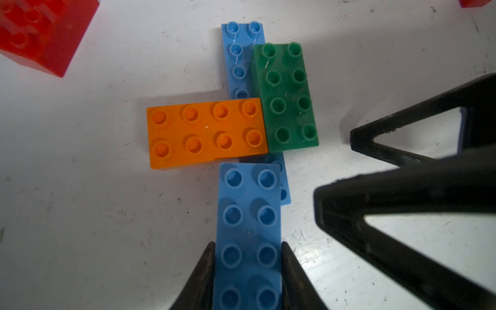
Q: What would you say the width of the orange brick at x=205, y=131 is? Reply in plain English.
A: Looks like 1.2 in.
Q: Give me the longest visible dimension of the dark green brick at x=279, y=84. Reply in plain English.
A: Maybe 2.4 in.
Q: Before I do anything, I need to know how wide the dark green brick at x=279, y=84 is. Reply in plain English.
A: I'd put it at 1.2 in.
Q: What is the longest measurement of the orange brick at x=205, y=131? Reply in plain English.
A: Estimated 2.5 in.
